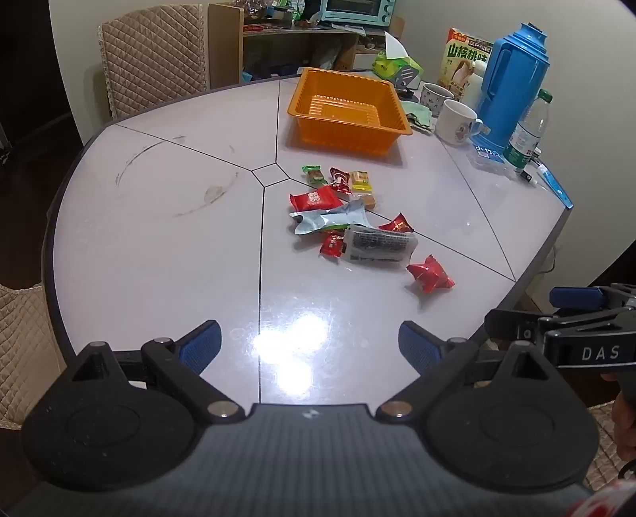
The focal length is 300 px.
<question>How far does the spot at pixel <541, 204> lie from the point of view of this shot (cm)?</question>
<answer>52 centimetres.</answer>
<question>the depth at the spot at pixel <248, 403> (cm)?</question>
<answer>26 centimetres.</answer>
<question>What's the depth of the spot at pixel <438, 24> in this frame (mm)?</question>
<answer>1006 millimetres.</answer>
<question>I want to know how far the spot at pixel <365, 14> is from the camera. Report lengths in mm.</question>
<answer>1115 millimetres.</answer>
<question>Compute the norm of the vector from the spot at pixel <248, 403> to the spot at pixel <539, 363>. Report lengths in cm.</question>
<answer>26 centimetres.</answer>
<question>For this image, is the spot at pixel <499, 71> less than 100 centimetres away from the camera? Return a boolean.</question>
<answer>True</answer>
